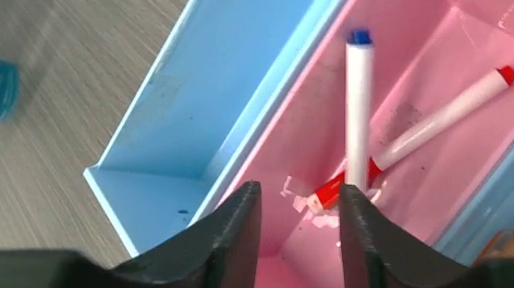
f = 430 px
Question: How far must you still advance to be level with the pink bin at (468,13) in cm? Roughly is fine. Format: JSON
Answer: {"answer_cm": 9}

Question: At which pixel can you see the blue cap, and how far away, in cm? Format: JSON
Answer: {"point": [360, 37], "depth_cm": 16}

